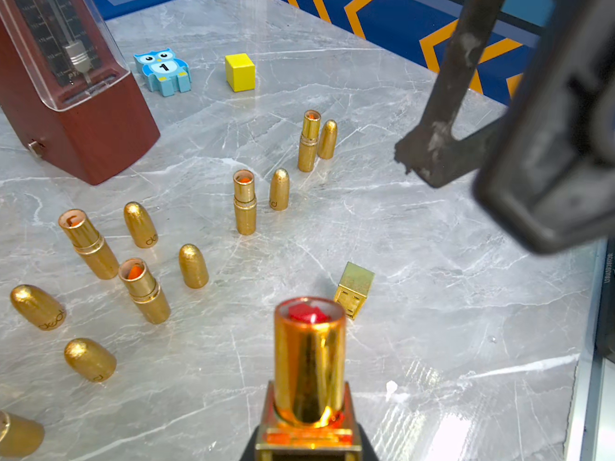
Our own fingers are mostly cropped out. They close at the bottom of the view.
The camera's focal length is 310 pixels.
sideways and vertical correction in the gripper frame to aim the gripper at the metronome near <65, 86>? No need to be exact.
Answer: The alignment correction needed for the metronome near <65, 86> in gripper coordinates is 8 in to the left and 4 in up.
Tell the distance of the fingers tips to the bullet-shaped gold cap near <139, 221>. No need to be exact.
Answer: About 9 in from the bullet-shaped gold cap near <139, 221>.
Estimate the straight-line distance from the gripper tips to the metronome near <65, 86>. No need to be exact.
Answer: Around 12 in to the metronome near <65, 86>.
